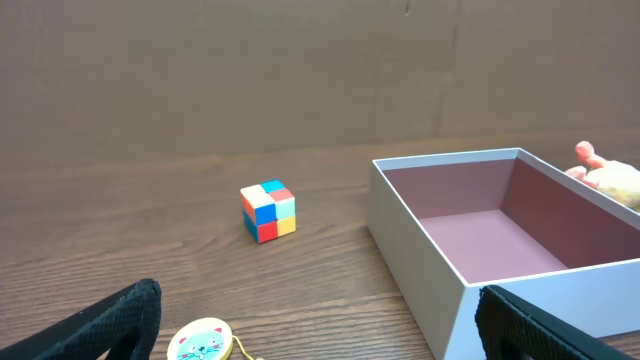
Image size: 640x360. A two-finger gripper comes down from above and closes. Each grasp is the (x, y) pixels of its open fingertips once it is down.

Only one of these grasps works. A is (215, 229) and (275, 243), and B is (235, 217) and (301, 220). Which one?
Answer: B

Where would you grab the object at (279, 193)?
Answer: [[241, 209], [298, 220]]

